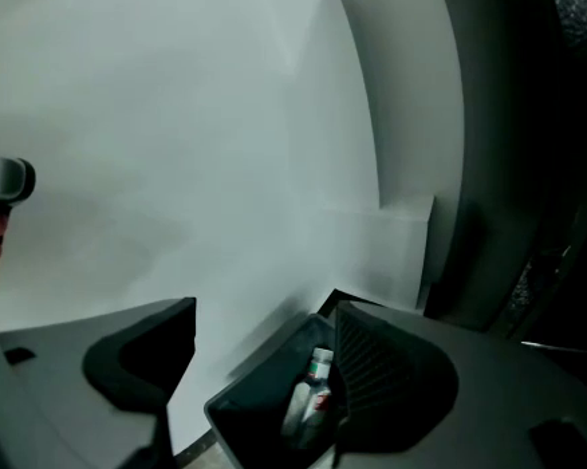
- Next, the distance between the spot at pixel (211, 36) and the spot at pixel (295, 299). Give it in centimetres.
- About 57.7 cm.
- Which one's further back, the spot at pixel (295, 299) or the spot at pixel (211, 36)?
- The spot at pixel (295, 299).
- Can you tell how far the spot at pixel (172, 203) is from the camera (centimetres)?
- About 24.6 cm.
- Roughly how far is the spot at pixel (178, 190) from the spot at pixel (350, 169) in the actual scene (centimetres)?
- About 33.5 cm.
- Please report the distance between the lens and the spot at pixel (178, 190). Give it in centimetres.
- About 24.9 cm.
